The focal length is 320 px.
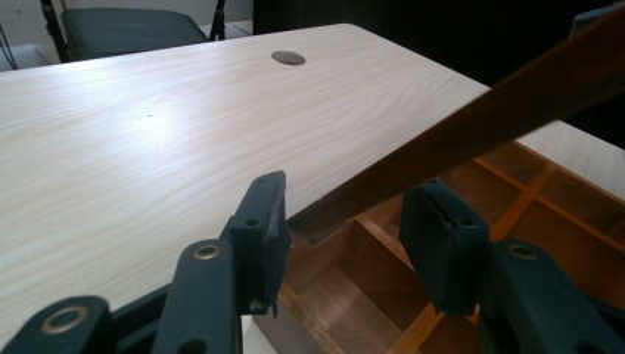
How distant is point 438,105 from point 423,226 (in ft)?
1.31

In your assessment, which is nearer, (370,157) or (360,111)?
(370,157)

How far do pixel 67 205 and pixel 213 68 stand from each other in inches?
9.50

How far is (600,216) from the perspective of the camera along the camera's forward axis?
22.5 centimetres

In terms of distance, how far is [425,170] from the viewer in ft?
0.20

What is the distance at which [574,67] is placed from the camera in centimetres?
4.4

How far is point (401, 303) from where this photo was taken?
187mm

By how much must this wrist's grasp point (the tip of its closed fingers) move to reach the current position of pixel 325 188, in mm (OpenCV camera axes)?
(1, 2, 158)

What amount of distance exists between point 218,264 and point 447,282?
49 mm

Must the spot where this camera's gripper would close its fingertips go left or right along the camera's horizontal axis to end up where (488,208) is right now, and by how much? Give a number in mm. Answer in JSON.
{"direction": "right", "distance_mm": 126}

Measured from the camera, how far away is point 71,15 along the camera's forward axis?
0.98 meters

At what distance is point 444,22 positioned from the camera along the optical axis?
900 millimetres

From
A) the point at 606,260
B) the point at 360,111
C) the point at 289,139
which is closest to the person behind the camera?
the point at 606,260

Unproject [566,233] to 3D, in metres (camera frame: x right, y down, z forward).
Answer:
(0.177, 0.039, 0.220)

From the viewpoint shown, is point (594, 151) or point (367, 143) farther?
point (594, 151)

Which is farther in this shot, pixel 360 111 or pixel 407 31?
pixel 407 31

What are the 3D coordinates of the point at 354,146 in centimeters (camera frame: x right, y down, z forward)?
(4.2, -3.1, 32.5)

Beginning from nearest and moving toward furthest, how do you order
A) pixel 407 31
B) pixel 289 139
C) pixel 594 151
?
pixel 289 139, pixel 594 151, pixel 407 31

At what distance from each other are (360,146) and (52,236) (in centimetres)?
25.6

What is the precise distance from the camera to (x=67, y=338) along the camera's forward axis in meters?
0.05

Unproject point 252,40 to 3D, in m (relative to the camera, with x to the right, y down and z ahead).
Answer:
(-0.091, -0.208, 0.485)

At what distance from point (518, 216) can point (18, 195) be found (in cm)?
33.4

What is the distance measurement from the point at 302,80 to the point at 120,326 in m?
0.39

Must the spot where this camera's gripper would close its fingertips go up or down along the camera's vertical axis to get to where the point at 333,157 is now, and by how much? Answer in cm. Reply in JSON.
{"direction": "up", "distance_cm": 2.7}

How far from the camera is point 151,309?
6.4cm

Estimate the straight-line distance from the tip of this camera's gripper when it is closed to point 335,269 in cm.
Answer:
11.2

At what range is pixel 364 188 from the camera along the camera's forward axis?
0.07 meters
